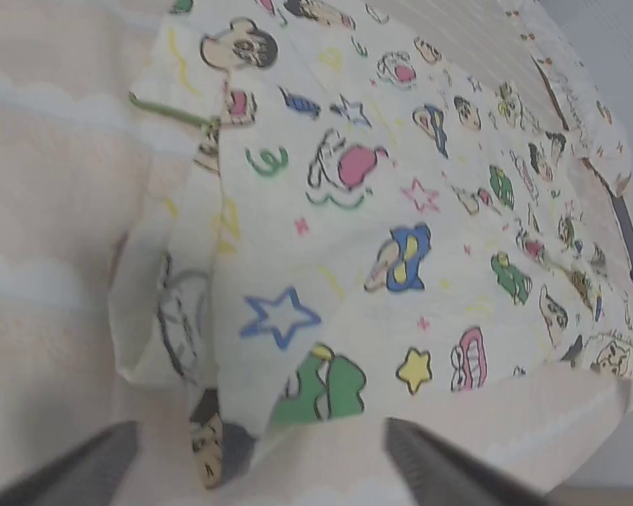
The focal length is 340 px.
- Which is farther out, the point at [459, 47] or the point at [153, 418]?
- the point at [459, 47]
- Which one is deeper in the image, the point at [55, 408] or the point at [452, 130]?
- the point at [452, 130]
- What's the camera depth reading for the point at [240, 16], in inches?
- approximately 7.0 inches
